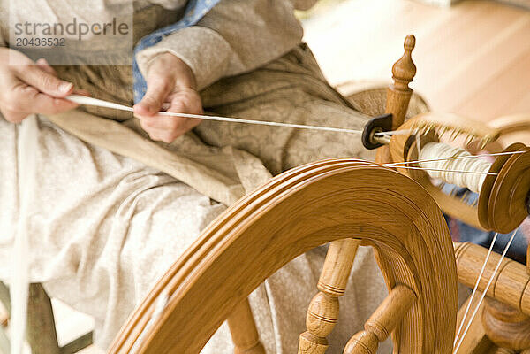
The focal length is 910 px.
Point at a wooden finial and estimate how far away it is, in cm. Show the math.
Pixel: (399, 93)
Edges: (383, 163), (412, 34)
Size in the image = √((412 - 383)² + (163 - 34)²) = 132 px
Real size ≈ 16.0 cm
Distance from the camera = focal length · real size / size in the image = 910 · 16.0 / 132 = 110.3 cm
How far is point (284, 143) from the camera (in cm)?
132.5
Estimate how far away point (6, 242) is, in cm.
129.0
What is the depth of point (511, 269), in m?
1.11
